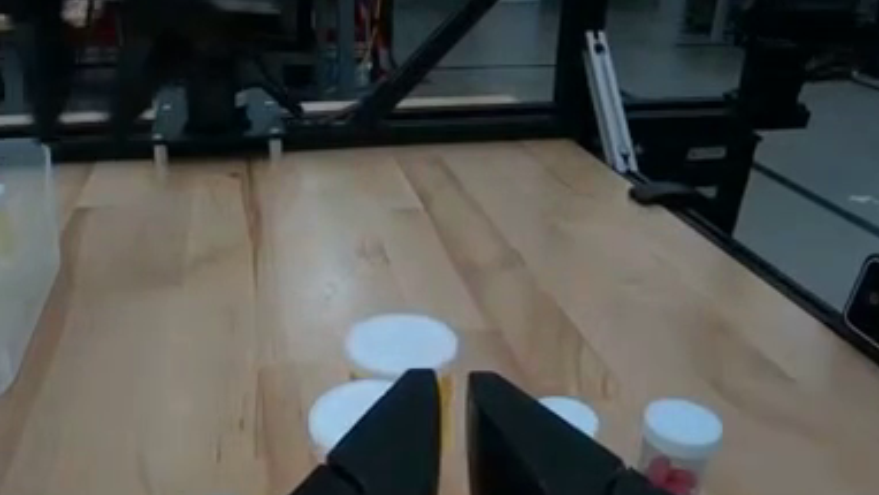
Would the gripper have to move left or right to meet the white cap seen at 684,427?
right
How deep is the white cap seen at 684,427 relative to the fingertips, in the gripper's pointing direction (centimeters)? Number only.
13.5
